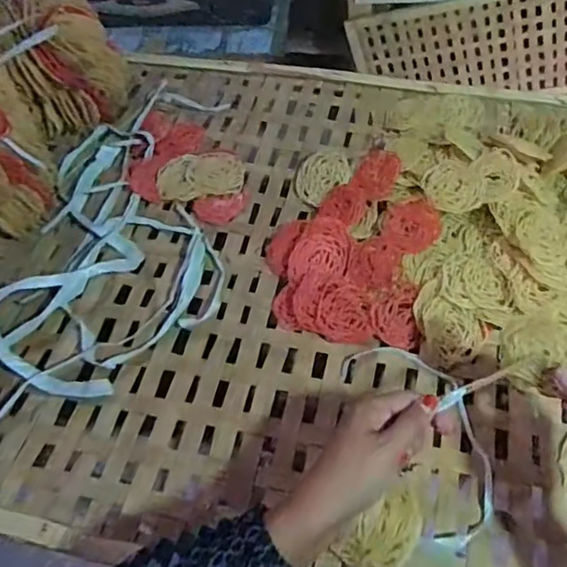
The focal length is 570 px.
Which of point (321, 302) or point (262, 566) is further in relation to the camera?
point (321, 302)

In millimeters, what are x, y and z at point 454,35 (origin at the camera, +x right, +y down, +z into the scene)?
(436, -630, 1305)

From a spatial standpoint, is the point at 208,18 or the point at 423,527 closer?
the point at 423,527

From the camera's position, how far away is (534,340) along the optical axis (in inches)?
22.04

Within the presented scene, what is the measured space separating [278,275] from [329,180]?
133 millimetres

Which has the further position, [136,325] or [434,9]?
[434,9]

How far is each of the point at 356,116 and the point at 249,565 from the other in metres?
0.556

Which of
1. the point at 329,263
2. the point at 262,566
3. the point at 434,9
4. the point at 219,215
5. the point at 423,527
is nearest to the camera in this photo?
the point at 262,566

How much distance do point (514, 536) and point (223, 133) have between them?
1.893ft

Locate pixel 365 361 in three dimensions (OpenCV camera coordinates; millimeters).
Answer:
(89, 75, 596)

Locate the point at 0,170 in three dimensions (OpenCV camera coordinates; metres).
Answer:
(-0.293, -0.126, 0.635)

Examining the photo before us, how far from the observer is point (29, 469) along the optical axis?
0.605 metres

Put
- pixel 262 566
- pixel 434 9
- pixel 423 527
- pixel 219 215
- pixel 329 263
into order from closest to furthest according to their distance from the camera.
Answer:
pixel 262 566 → pixel 423 527 → pixel 329 263 → pixel 219 215 → pixel 434 9

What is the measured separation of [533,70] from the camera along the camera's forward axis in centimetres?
133.3

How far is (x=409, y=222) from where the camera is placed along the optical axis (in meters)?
0.608

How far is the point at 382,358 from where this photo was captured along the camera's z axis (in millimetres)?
595

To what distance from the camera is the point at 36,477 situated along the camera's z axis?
60.0 cm

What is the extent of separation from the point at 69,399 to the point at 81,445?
49 mm

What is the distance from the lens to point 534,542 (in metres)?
0.503

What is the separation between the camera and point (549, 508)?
0.511 m

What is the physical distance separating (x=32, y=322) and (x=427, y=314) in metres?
0.415

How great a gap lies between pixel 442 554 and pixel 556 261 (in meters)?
0.289

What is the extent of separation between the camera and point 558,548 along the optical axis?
0.497m
